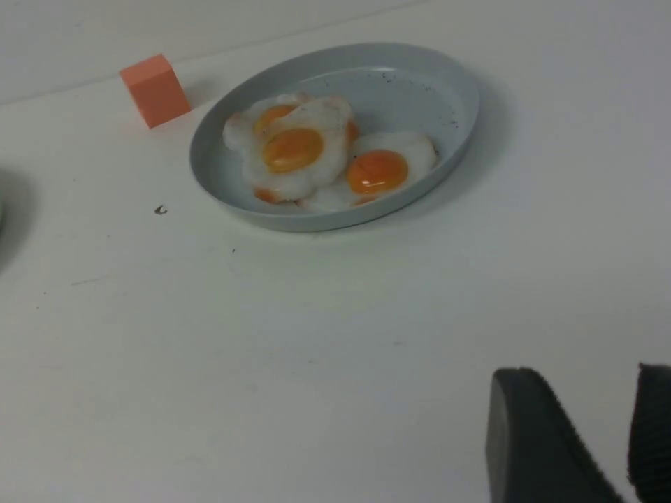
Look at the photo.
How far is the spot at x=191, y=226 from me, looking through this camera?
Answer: 389 millimeters
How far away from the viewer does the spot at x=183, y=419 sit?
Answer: 287 millimeters
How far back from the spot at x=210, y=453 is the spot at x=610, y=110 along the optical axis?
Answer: 109 millimeters
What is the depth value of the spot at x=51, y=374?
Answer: 326 millimeters
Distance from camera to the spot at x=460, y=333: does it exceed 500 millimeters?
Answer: no
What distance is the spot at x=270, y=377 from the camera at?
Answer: 294 millimeters
